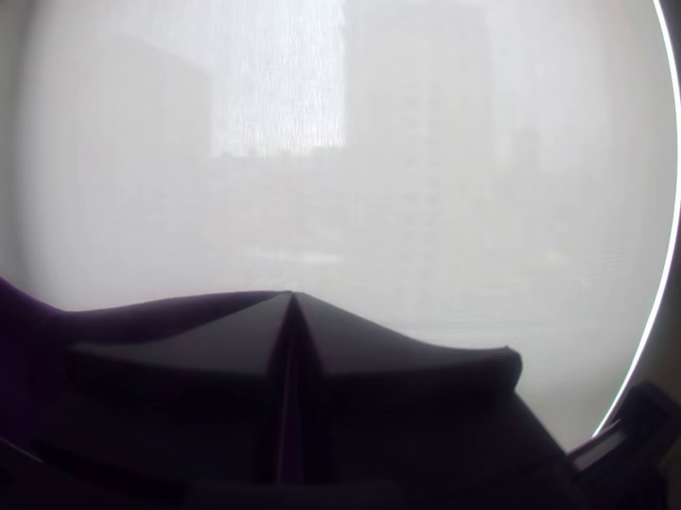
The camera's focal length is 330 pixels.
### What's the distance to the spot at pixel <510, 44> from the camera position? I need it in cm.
33.6 cm

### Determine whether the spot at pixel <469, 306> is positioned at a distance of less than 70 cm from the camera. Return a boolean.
true

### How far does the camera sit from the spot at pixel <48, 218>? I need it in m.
0.456 m

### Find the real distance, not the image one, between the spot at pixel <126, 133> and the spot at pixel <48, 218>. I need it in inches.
11.2 in

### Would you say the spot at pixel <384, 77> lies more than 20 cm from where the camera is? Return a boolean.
true

